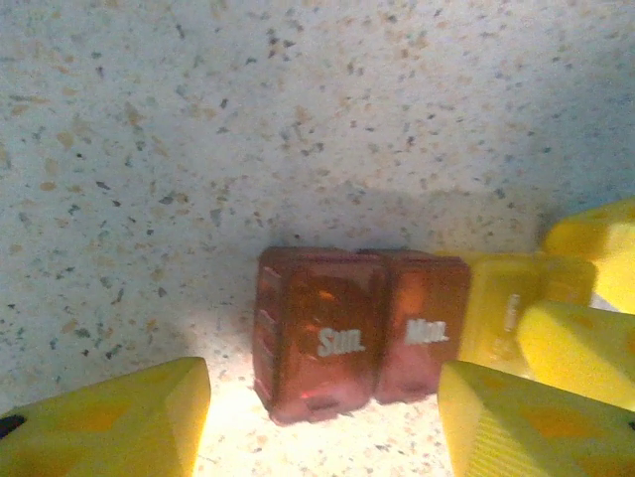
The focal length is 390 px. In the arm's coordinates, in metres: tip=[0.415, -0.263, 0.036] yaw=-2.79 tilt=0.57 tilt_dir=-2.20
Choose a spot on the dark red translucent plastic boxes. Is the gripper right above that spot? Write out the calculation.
Dark red translucent plastic boxes: at (342, 333)
Going straight down, the gripper lands at: (322, 380)
Error right in the image ≈ 0.004 m
Error up in the image ≈ 0.013 m
Image right, in the arm's axes = (cos(yaw), sin(yaw)) = (cos(-2.79), sin(-2.79)) = (-0.939, -0.344)
Image up, in the arm's axes = (-sin(yaw), cos(yaw)) = (0.344, -0.939)
Move = error right × image right + error up × image up = 0.004 × (-0.939, -0.344) + 0.013 × (0.344, -0.939) = (0.001, -0.014) m
Goal = tip + move = (0.415, -0.263) + (0.001, -0.014) = (0.416, -0.277) m
Length of the move = √(0.001² + (-0.014)²) = 0.014 m
Lined up (within 0.02 m)? 0.014 < 0.02, so yes
